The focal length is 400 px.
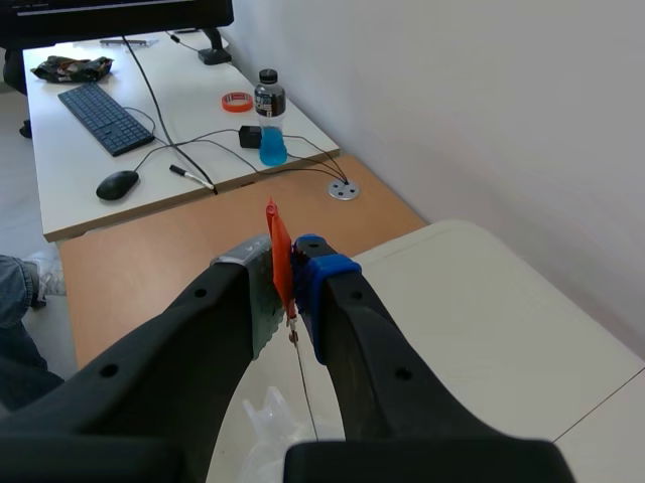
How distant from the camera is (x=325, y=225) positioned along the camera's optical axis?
85.0 cm

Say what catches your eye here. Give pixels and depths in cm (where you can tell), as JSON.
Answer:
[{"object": "orange handle", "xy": [279, 257]}, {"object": "wall", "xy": [484, 112], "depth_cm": 64.4}]

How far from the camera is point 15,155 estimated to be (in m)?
2.077

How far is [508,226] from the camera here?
0.687 meters

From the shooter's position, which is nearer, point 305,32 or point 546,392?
point 546,392

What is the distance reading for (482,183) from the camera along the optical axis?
2.308ft

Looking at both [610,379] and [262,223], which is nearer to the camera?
[610,379]

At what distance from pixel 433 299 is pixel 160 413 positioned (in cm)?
42.5

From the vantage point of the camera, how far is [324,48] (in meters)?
0.978

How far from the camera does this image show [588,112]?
1.663ft

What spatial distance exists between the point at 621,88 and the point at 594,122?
5.0 centimetres

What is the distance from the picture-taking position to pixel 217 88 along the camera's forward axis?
49.04 inches

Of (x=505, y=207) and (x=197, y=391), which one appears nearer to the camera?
(x=197, y=391)

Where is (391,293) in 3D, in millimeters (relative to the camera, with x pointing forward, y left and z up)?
(466, -75, -64)

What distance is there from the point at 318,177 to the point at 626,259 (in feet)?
2.088

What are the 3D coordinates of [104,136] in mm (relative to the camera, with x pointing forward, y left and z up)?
(1004, 576, 266)

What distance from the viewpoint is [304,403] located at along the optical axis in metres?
0.372

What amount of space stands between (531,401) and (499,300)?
121 millimetres
